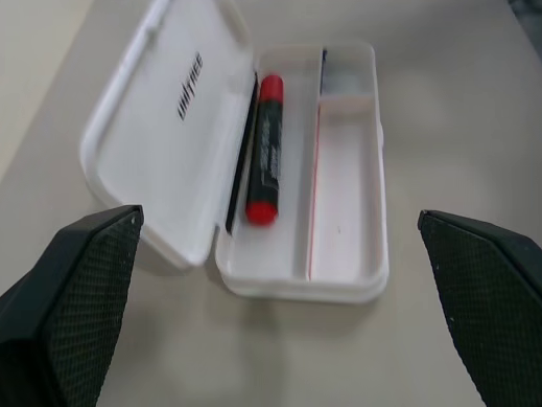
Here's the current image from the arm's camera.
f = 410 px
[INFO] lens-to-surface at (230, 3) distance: 0.28m
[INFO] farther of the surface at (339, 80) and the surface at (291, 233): the surface at (339, 80)
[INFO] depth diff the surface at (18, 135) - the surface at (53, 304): 0.26m
